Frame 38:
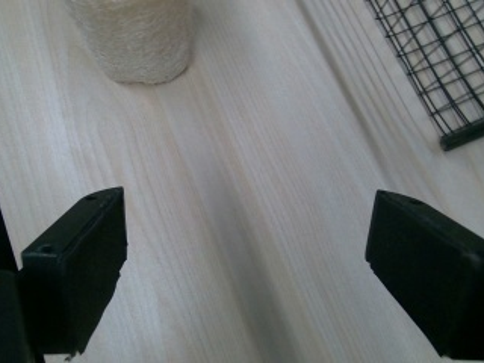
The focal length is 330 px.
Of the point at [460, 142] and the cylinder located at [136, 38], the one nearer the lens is the cylinder located at [136, 38].
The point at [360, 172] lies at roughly 18.6 centimetres from the camera.
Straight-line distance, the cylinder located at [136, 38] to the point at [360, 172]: 13.5 centimetres.
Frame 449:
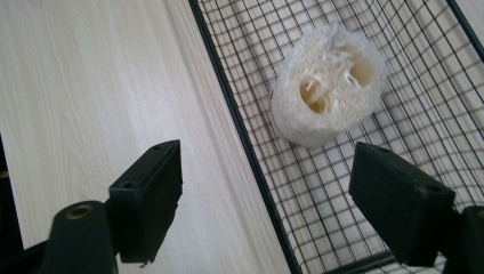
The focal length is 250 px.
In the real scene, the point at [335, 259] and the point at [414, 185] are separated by 16.6 centimetres, point to point.
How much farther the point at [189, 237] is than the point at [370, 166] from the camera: 13.5 centimetres.
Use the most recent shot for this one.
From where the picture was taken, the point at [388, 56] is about 22.0 centimetres away.
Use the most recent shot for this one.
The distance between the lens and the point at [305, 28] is 23.5 centimetres.
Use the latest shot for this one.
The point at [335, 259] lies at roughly 20.3 centimetres from the camera.
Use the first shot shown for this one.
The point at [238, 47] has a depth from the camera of 19.6 centimetres.
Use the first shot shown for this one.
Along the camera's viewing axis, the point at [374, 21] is 20.2 centimetres out.
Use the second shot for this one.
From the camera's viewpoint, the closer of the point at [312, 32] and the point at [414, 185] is the point at [414, 185].
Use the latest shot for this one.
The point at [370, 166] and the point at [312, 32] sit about 8.9 centimetres from each other.
